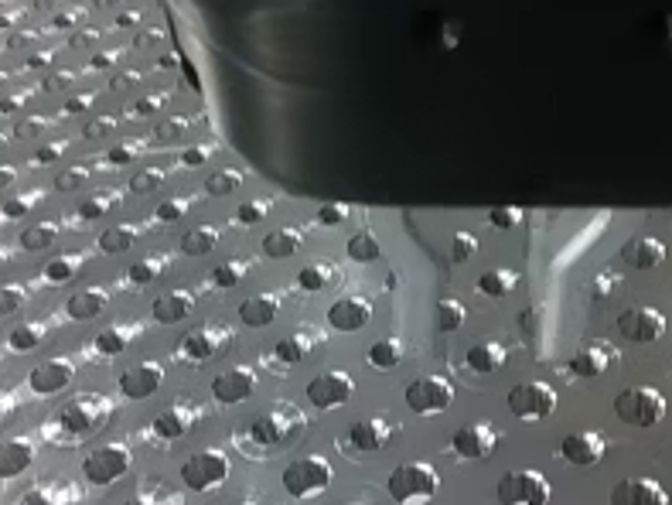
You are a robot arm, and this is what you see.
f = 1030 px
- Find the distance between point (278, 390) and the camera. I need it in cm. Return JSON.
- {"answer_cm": 20.8}
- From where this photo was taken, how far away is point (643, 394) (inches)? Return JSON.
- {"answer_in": 7.5}
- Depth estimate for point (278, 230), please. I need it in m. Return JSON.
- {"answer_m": 0.241}
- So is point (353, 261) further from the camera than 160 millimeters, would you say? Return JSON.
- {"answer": true}
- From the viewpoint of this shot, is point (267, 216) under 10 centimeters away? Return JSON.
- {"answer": false}
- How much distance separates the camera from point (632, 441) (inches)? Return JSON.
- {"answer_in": 7.3}
